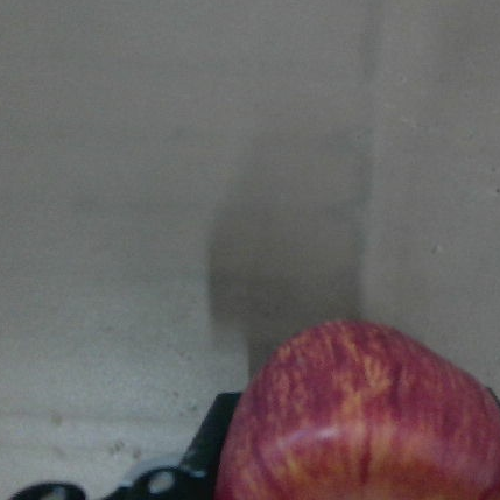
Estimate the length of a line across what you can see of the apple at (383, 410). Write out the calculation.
Actual size: about 5.5 cm
Opposite edges: (236, 410), (499, 410)
Size in pixels = 499 - 236 = 263 px
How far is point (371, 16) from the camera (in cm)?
14.0
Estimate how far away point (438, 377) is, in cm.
11.1
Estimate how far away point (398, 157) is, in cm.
14.6
